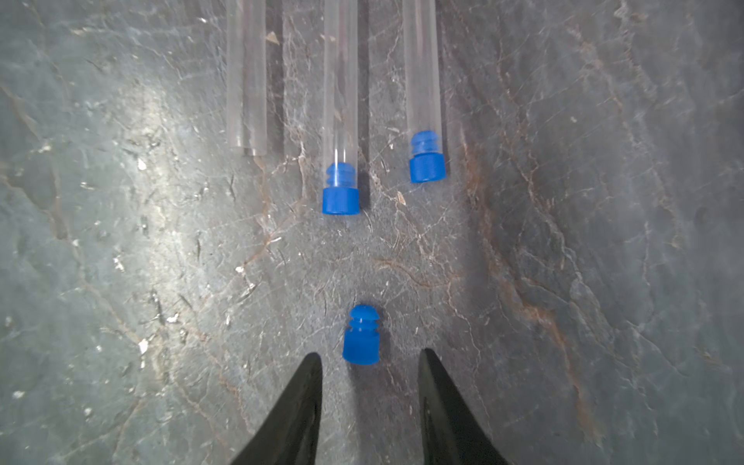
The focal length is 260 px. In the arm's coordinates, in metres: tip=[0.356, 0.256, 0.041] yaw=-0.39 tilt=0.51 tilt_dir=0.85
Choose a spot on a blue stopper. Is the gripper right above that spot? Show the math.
Blue stopper: at (362, 336)
Spot straight below the gripper: (359, 351)
Gap right in the picture ≈ 0.001 m
Gap up in the picture ≈ 0.006 m
Picture right, in the arm's axes = (cos(yaw), sin(yaw)) = (cos(-0.39), sin(-0.39)) = (0.925, -0.380)
Picture up, in the arm's axes = (-sin(yaw), cos(yaw)) = (0.380, 0.925)
Move = gap right × picture right + gap up × picture up = 0.001 × (0.925, -0.380) + 0.006 × (0.380, 0.925) = (0.003, 0.005) m
New position = tip + move = (0.356, 0.256) + (0.003, 0.005) = (0.359, 0.261) m
Distance to move = √(0.003² + 0.005²) = 0.006 m
Lined up (within 0.02 m)? 0.006 < 0.02, so yes
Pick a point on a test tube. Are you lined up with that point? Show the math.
Test tube: at (417, 89)
Spot straight below the gripper: (359, 351)
Gap right in the picture ≈ 0.026 m
Gap up in the picture ≈ 0.111 m
Picture right, in the arm's axes = (cos(yaw), sin(yaw)) = (cos(-0.39), sin(-0.39)) = (0.925, -0.380)
Picture up, in the arm's axes = (-sin(yaw), cos(yaw)) = (0.380, 0.925)
Move = gap right × picture right + gap up × picture up = 0.026 × (0.925, -0.380) + 0.111 × (0.380, 0.925) = (0.066, 0.093) m
New position = tip + move = (0.356, 0.256) + (0.066, 0.093) = (0.422, 0.349) m
Distance to move = √(0.066² + 0.093²) = 0.114 m
Lined up (within 0.02 m)? 0.114 ≥ 0.02, so no
